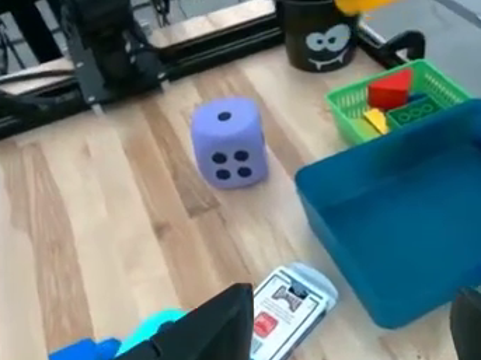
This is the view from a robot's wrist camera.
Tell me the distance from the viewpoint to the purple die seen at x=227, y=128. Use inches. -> 20.0
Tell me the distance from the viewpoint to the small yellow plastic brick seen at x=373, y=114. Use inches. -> 22.8
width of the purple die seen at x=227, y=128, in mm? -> 78
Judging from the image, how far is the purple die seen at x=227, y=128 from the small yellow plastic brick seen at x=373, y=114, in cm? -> 18.9
